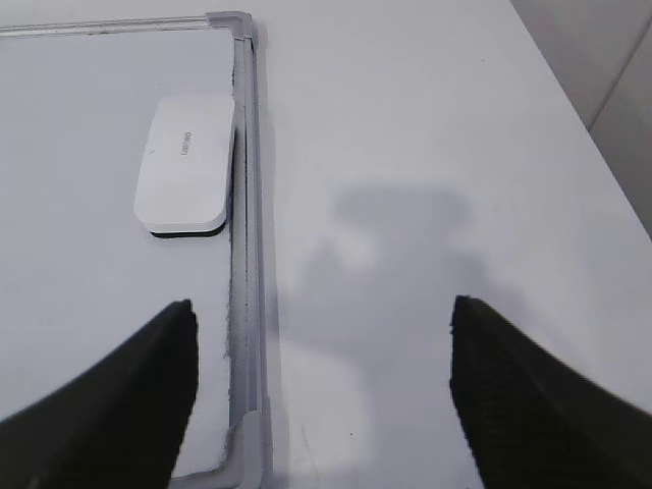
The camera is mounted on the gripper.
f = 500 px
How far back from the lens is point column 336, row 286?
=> About 33.2 cm.
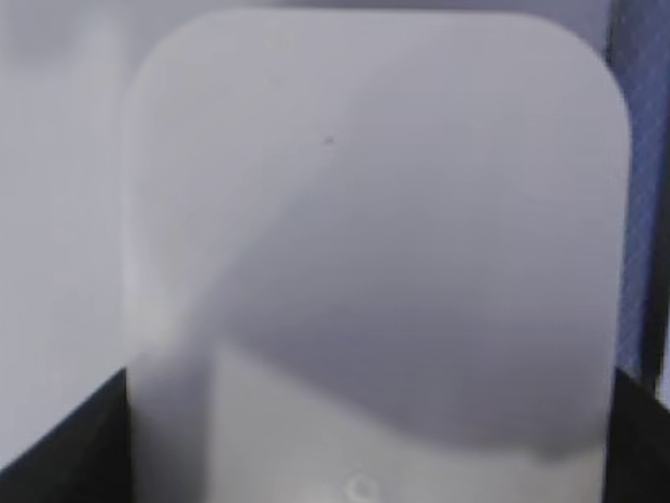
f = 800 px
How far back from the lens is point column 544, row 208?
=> About 9.4 cm.
